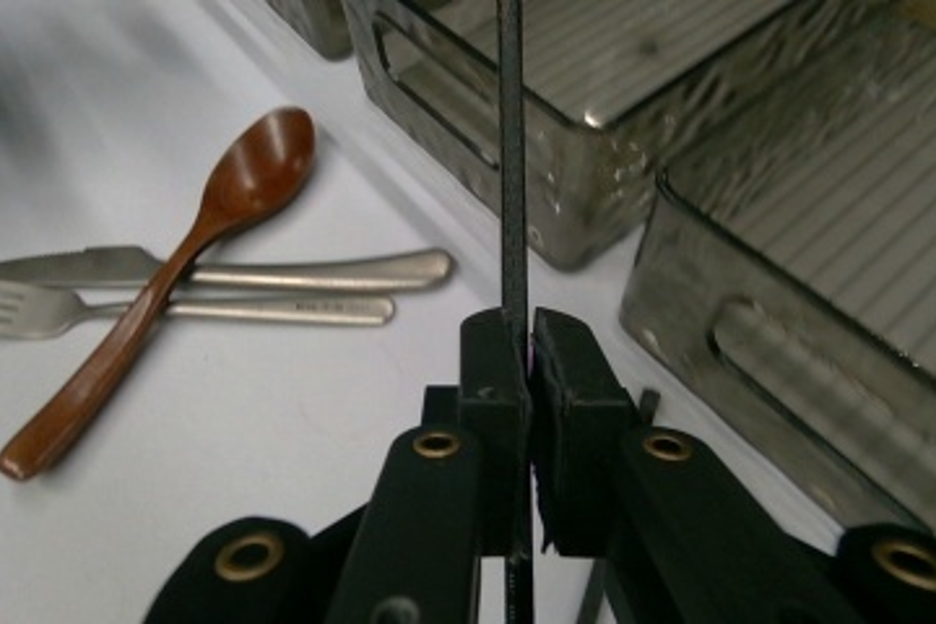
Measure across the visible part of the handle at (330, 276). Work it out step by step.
True size ≈ 10.0 cm
Edges: (207, 285), (450, 268)
Apparent size = √((450 - 207)² + (285 - 268)²) = 244 px
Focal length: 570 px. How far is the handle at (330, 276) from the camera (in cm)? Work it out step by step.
Depth = focal length × true size / apparent size = 570 × 10.0 / 244 = 23.4 cm
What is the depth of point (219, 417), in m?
0.207
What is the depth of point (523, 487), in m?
0.079
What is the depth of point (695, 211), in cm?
14.6
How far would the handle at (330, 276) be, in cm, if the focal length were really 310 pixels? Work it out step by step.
Depth = focal length × true size / apparent size = 310 × 10.0 / 244 = 12.7 cm
